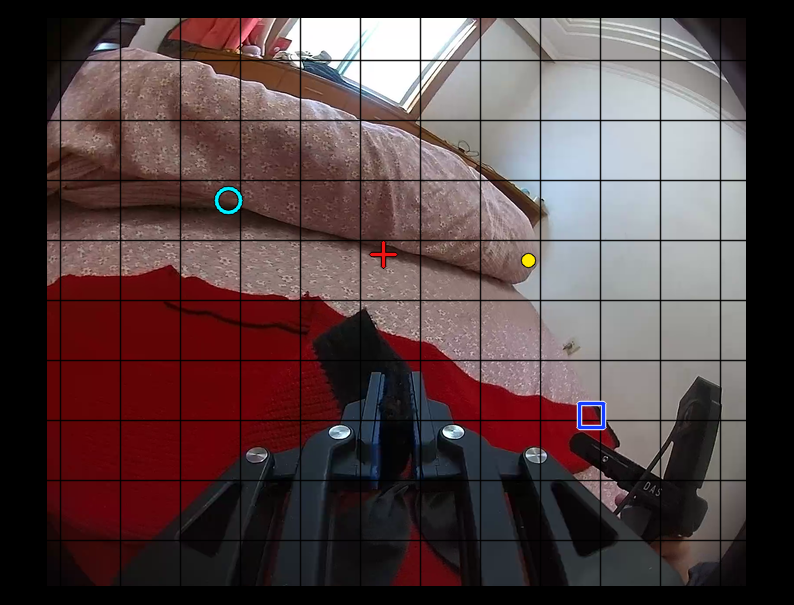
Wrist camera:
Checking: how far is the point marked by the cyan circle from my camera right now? 239 mm
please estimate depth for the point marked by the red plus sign 423 mm
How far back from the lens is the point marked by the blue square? 397 mm
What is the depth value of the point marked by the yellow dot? 656 mm
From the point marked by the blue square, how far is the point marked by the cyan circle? 675 mm
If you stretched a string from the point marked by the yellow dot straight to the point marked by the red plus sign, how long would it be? 443 mm
